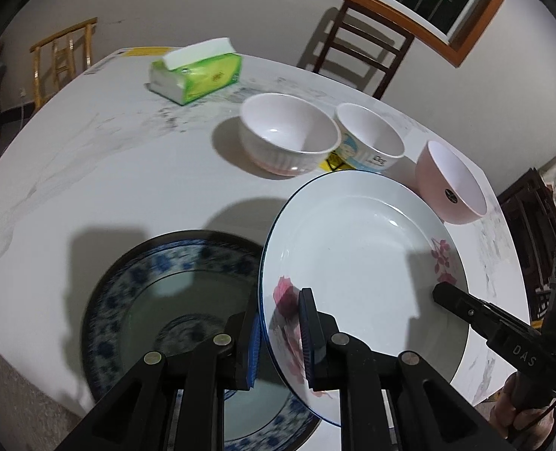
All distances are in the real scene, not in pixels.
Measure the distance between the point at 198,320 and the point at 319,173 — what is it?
0.225 meters

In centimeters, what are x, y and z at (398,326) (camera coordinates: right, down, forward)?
(8.9, 7.4, 14.2)

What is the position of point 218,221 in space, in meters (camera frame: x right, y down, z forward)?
(-0.058, -0.004, 0.221)

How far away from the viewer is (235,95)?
344 millimetres

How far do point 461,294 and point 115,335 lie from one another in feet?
0.863

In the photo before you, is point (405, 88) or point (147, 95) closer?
point (147, 95)

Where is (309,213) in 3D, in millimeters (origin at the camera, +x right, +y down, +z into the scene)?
(19, -7, 142)

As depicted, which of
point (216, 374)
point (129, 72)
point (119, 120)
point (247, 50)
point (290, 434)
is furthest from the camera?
point (247, 50)

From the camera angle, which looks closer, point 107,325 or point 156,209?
point 107,325

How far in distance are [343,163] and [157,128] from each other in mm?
268

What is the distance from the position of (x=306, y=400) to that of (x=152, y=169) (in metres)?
0.258

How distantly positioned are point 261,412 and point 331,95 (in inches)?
21.29

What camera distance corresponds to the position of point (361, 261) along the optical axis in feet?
0.505

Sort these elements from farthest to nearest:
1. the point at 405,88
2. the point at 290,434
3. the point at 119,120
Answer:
the point at 405,88, the point at 119,120, the point at 290,434

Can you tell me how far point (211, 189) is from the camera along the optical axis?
23.8 centimetres

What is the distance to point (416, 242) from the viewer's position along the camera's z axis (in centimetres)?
16.8

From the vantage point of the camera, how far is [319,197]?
0.146 metres

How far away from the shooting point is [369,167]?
0.926 ft

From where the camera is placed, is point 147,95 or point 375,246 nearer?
point 375,246

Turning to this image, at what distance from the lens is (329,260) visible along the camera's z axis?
0.146 meters

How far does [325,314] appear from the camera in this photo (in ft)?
0.308

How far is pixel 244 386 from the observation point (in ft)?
0.203

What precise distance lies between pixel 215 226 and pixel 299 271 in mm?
115
